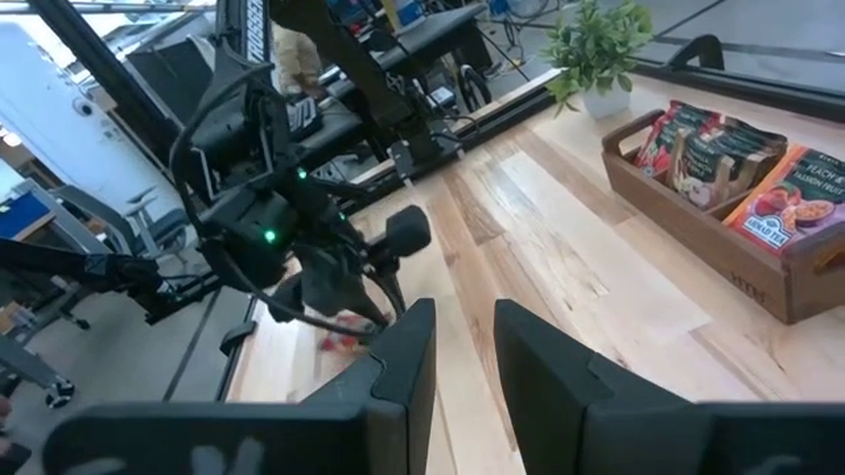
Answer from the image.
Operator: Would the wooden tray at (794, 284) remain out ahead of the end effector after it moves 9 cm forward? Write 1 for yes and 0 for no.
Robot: 1
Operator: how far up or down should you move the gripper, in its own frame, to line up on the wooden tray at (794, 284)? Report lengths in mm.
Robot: The gripper should go 65 mm down.
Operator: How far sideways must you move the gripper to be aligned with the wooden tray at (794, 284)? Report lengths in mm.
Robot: For the wooden tray at (794, 284): 224 mm right.
